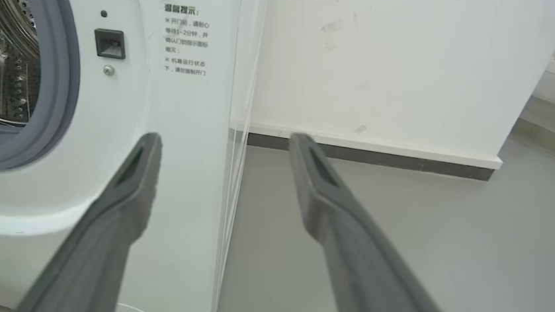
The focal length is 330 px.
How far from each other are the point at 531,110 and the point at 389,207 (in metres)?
0.838

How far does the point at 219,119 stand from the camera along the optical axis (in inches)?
9.50

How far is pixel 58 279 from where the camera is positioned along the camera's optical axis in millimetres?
58

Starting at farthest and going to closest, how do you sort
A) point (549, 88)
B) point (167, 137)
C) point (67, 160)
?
point (549, 88) > point (67, 160) > point (167, 137)

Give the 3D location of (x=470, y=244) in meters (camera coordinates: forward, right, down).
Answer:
(0.815, 0.424, 0.194)

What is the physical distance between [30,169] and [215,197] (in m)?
0.209

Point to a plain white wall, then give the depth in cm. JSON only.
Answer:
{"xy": [427, 41], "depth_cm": 79.4}

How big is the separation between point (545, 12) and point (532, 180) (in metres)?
0.506

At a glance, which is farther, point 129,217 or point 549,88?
point 549,88

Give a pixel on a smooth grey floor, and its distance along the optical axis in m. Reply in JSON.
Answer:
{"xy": [460, 260], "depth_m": 0.773}

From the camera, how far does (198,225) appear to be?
0.313m

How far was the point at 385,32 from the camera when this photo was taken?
2.579 ft

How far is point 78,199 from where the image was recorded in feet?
1.072

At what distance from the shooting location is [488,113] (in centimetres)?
89.2

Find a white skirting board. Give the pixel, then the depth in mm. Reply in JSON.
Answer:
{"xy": [394, 147], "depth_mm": 954}

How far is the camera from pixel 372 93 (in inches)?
34.45

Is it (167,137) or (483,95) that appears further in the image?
(483,95)

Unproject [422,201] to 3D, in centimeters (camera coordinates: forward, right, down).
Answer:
(91.0, 36.2, 11.2)

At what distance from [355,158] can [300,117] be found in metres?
0.205

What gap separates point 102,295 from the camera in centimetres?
6.3
